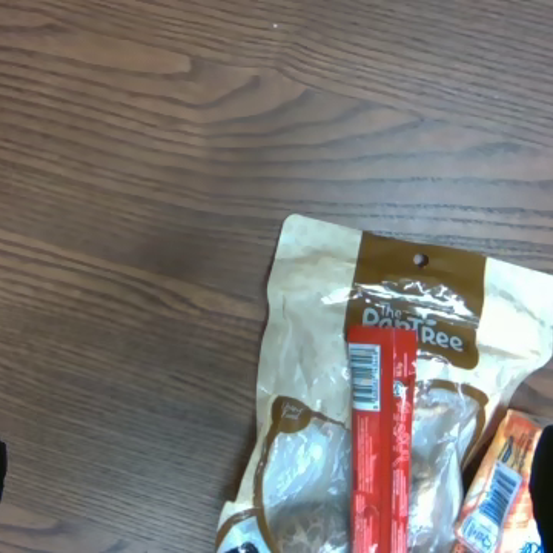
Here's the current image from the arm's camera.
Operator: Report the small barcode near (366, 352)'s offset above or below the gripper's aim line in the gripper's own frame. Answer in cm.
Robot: The gripper should go 7.1 cm down.
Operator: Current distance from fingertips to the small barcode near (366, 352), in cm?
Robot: It's 16.3 cm.
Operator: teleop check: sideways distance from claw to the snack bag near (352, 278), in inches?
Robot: Should be 2.0 in to the right.
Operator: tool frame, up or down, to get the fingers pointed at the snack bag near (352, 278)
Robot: Move the gripper down.
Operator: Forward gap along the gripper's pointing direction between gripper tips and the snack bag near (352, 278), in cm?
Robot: That'd be 16.7 cm.
